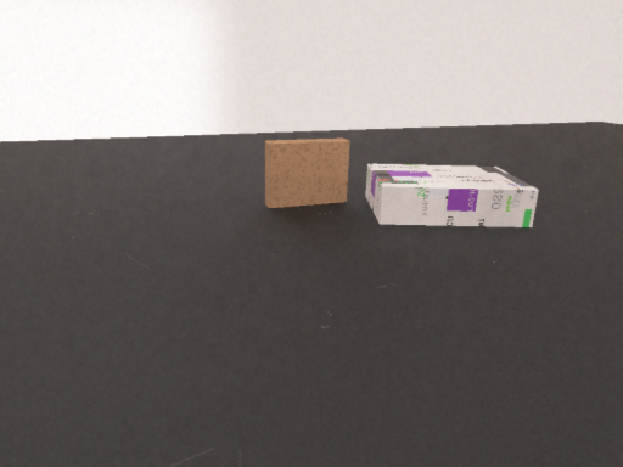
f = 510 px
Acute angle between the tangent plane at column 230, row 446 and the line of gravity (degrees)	90
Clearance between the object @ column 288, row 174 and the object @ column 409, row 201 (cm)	1.7
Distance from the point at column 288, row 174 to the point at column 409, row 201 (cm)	8.6
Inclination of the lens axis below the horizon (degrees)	19
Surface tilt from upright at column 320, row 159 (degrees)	0
